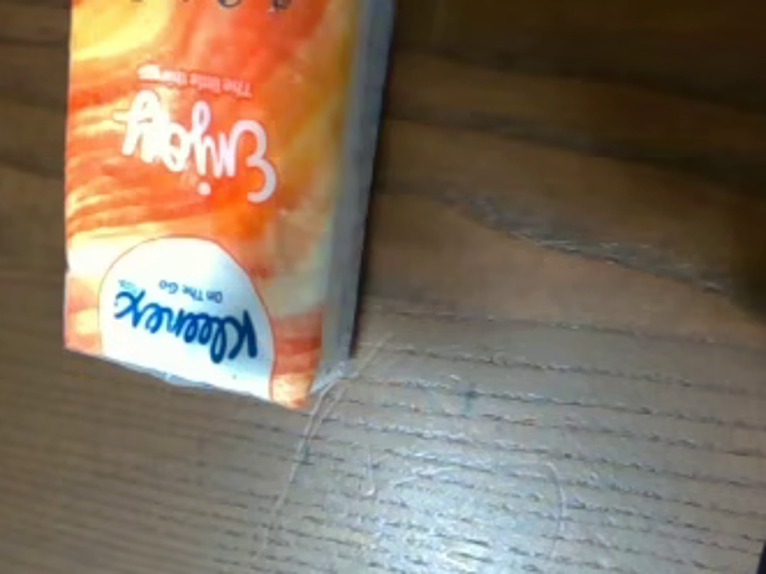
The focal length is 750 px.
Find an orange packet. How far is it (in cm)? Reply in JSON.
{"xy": [227, 38], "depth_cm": 11.7}
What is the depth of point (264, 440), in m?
0.166
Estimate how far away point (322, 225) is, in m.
0.122
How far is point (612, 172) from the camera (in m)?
0.132
